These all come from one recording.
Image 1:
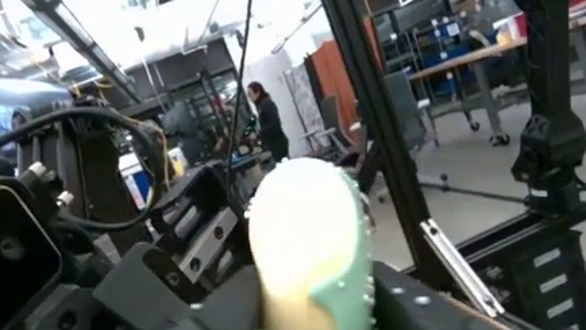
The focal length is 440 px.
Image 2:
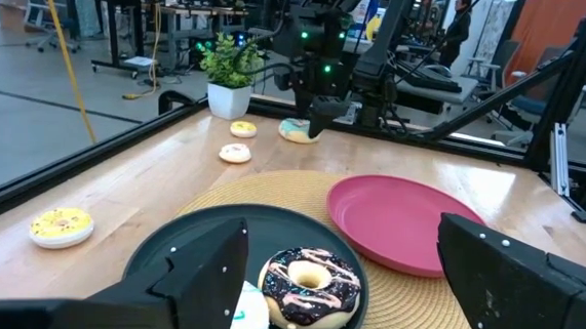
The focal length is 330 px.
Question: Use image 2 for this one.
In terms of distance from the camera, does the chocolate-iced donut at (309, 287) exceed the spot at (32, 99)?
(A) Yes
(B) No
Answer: B

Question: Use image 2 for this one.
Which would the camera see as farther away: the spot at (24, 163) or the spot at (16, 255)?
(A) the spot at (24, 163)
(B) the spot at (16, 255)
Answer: A

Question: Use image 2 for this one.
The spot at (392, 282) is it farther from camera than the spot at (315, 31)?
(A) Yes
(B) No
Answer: B

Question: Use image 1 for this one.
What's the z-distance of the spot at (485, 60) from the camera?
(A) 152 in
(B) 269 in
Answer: A

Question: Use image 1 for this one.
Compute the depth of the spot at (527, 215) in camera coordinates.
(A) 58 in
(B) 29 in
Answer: B

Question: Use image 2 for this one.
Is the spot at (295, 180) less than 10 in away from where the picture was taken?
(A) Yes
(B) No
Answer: B

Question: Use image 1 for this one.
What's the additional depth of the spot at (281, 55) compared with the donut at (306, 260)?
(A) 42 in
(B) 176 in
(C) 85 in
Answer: B

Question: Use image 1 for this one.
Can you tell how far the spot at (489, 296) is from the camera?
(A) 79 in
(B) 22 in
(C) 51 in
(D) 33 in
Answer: B

